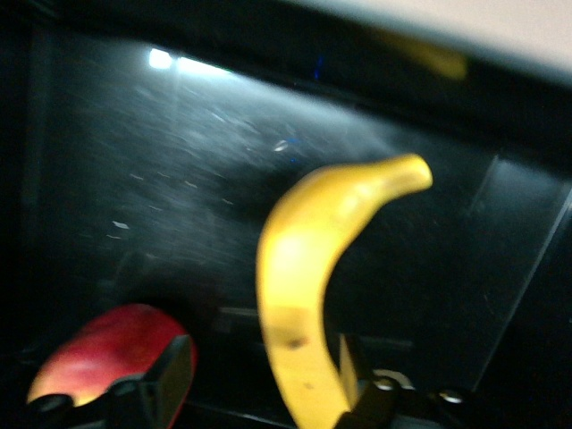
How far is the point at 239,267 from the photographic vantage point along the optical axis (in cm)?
21.3

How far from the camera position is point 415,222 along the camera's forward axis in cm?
20.2

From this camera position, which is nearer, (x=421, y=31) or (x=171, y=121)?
(x=421, y=31)

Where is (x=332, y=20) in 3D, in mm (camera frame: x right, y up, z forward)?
(15, 66, 114)

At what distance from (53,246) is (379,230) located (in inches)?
7.87

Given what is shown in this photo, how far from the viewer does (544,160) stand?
18.8cm

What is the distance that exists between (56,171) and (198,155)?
0.085 m

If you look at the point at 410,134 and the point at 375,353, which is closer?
the point at 410,134

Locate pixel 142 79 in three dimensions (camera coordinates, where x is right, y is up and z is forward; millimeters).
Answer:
(-79, 75, 185)

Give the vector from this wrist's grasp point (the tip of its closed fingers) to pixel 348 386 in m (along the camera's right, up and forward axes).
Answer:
(0.034, -0.004, -0.028)

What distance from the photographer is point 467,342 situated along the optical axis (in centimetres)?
22.1

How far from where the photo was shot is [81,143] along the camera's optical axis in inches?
7.69

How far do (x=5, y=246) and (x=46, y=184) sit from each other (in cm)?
4.1

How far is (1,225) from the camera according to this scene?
18.8cm

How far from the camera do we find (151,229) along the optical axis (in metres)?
0.208

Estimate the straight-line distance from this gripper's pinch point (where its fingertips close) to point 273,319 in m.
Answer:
0.017

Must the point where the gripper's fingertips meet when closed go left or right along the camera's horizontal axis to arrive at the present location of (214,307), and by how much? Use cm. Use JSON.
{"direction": "left", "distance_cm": 3.7}

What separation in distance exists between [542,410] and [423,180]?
0.524 feet

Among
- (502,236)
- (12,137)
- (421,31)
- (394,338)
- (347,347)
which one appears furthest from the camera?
(394,338)

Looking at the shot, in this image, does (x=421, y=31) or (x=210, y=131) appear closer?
(x=421, y=31)

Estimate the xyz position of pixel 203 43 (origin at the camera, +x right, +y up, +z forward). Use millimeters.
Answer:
(-42, 85, 167)

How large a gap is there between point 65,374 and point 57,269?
3.31 inches

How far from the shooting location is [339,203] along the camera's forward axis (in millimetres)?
160

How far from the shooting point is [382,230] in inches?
8.02

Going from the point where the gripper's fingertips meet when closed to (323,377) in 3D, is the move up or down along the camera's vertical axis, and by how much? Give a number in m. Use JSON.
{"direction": "down", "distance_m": 0.025}

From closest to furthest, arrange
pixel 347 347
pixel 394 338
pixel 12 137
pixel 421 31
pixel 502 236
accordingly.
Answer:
pixel 421 31 < pixel 347 347 < pixel 12 137 < pixel 502 236 < pixel 394 338

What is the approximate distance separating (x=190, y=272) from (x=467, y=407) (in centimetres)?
16.3
